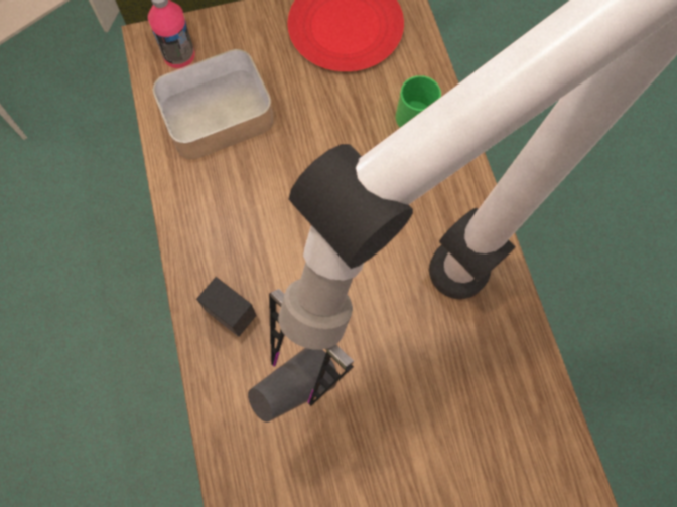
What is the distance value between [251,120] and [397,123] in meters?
0.299

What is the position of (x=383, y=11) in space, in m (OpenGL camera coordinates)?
(0.097, 0.526, -1.349)

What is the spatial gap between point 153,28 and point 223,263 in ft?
1.580

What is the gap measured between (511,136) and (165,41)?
1.325m

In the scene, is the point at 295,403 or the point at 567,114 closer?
the point at 567,114

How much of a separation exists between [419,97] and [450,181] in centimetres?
18.9

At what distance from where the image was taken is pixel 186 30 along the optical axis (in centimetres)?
123.3

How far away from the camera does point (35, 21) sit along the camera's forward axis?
2266mm

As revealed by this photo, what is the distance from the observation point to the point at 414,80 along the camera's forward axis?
3.987ft

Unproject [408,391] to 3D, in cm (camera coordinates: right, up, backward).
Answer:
(12.3, -24.4, -109.8)

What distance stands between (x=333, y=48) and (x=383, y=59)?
0.362 ft

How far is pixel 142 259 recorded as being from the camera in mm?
1979

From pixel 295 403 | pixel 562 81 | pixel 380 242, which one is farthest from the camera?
pixel 295 403

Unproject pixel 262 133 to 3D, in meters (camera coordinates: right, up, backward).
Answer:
(-0.156, 0.246, -1.255)

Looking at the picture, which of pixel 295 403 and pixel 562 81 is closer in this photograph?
pixel 562 81

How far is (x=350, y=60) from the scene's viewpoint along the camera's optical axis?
1.305 metres

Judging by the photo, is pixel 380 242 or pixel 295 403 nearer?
pixel 380 242

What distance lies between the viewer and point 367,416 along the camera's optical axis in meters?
1.082

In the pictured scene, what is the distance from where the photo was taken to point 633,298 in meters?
1.981

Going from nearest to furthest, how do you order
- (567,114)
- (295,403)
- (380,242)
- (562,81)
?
(562,81), (380,242), (567,114), (295,403)

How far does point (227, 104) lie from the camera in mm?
1274

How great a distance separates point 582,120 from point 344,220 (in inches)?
12.24

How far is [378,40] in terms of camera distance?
4.354ft
